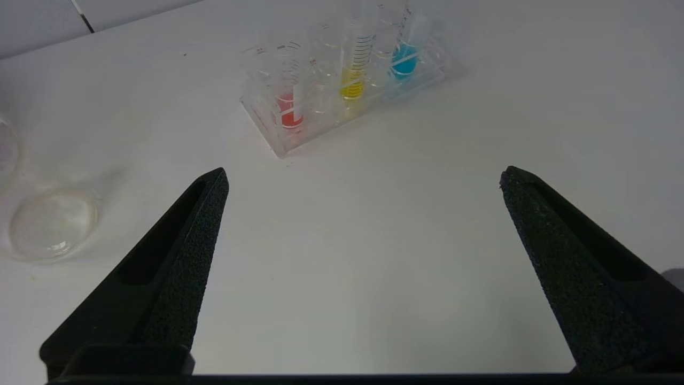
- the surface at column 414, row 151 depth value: 38.8 centimetres
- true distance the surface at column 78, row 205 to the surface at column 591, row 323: 38.1 centimetres
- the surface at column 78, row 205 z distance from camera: 31.5 centimetres
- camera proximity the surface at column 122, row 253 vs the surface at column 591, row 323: The surface at column 591, row 323
